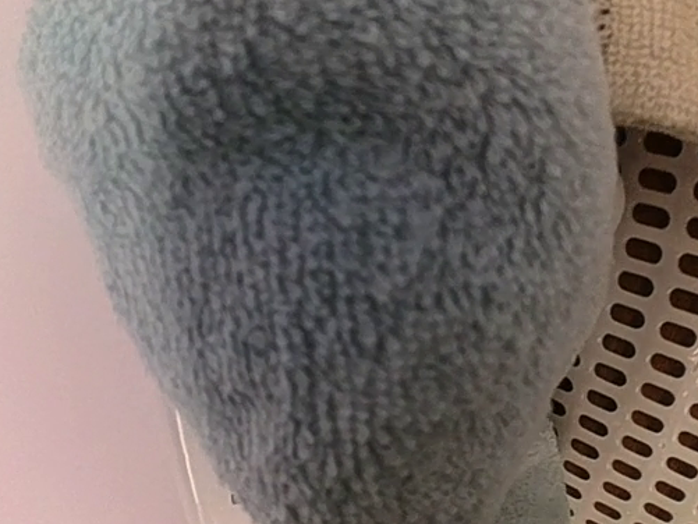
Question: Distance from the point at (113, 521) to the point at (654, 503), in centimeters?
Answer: 51.6 cm

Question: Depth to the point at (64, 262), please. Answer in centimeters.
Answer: 28.8 cm

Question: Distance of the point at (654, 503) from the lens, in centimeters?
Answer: 11.5 cm

